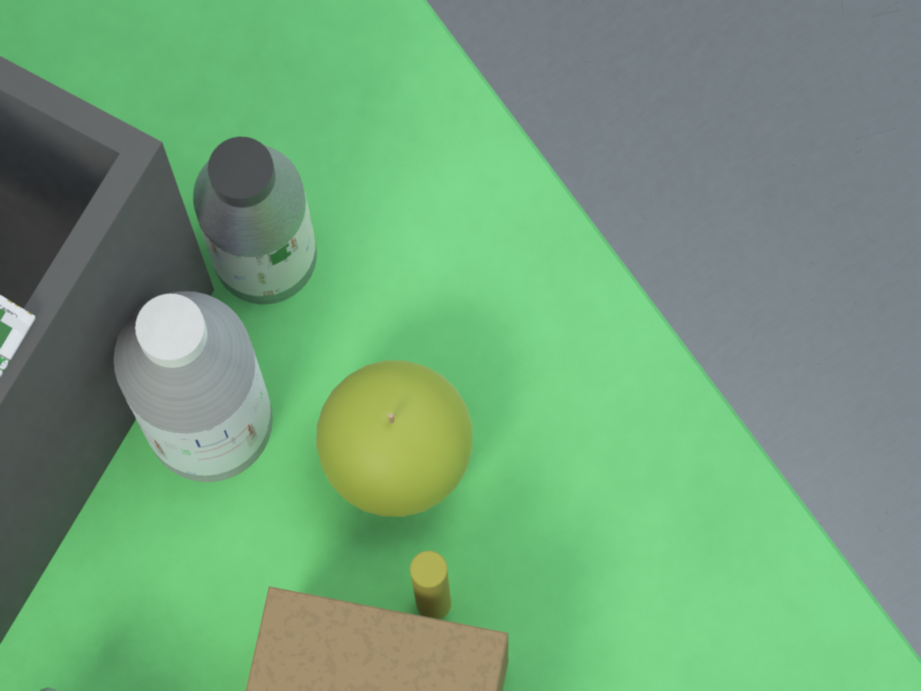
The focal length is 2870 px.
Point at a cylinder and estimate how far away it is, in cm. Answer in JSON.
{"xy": [430, 584], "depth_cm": 130.2}
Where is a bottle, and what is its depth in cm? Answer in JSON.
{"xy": [255, 221], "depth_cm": 132.8}
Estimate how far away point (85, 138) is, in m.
1.227
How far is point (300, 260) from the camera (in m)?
1.393
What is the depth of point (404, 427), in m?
1.340
